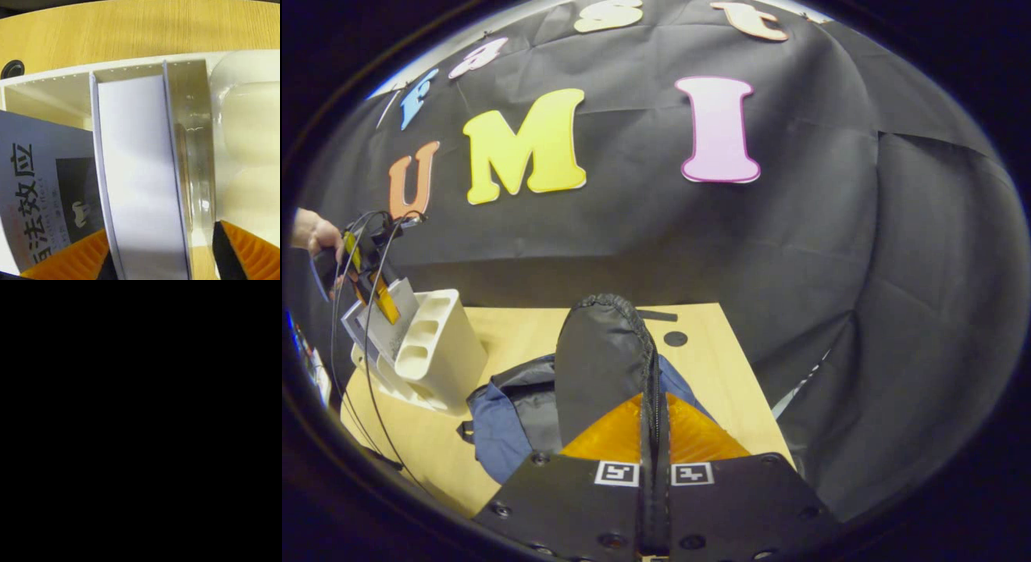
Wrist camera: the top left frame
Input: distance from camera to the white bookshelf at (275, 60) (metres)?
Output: Looks like 0.118 m.
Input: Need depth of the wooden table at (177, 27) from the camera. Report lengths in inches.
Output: Looks like 11.4 in.
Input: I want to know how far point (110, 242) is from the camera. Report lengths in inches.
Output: The camera is 4.0 in from point (110, 242).
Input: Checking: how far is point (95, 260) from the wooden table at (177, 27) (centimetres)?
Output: Close to 31.0 cm.
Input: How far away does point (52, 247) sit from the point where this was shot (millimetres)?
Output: It's 130 mm away.
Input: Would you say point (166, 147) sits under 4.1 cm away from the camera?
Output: no
